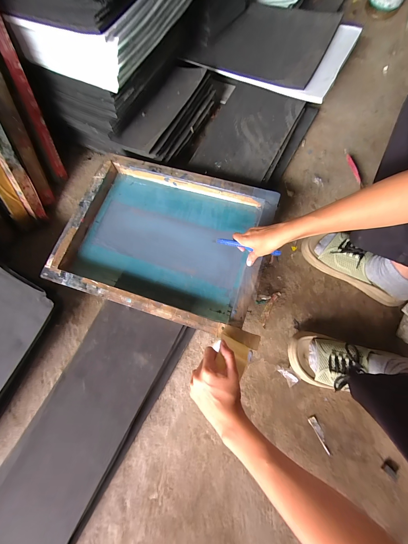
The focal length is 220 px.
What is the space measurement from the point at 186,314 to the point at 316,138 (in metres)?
0.621

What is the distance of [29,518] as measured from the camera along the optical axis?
16.35 inches

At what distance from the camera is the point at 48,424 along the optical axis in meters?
0.448

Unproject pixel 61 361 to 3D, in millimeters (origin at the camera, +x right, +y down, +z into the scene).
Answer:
(-354, 224, 560)

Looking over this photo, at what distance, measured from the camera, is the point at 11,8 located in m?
0.428

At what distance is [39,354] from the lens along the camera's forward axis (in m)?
0.553

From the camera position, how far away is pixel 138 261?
541mm

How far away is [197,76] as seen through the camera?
0.608m

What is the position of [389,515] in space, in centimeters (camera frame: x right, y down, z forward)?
(34.3, 45.1, 41.6)

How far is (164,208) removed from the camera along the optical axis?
1.878ft

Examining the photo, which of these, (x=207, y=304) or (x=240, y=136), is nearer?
(x=207, y=304)

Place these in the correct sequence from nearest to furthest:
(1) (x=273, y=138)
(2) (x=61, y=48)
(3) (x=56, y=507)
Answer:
(3) (x=56, y=507), (2) (x=61, y=48), (1) (x=273, y=138)

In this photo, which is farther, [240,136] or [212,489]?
[240,136]

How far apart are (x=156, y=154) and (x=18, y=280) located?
433 mm

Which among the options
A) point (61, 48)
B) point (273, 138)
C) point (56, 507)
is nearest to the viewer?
point (56, 507)

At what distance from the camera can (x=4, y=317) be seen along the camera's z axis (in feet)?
1.592

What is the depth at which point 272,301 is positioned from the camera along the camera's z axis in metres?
0.545

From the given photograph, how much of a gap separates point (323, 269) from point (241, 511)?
53.7 centimetres

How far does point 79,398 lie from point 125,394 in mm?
96

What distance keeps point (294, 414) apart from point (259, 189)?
0.502 metres

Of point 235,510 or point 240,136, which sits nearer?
point 235,510

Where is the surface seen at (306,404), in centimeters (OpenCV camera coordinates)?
(22.2, 28.7, 48.6)

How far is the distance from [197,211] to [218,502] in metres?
0.629
